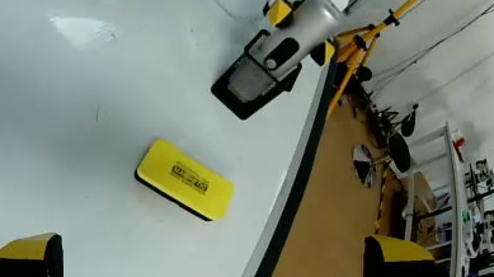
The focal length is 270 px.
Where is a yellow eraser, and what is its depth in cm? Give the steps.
Position in the image: (179, 178)
Edge pixels: (145, 155), (226, 207)
Size in the image = sqrt((226 - 145)**2 + (207 - 155)**2) = 96 px
Actual size ~ 10.5 cm
Depth = focal length * actual size / size in the image = 270 * 10.5 / 96 = 29.5 cm
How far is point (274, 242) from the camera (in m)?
0.338
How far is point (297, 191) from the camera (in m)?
0.398
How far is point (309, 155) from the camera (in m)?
0.443
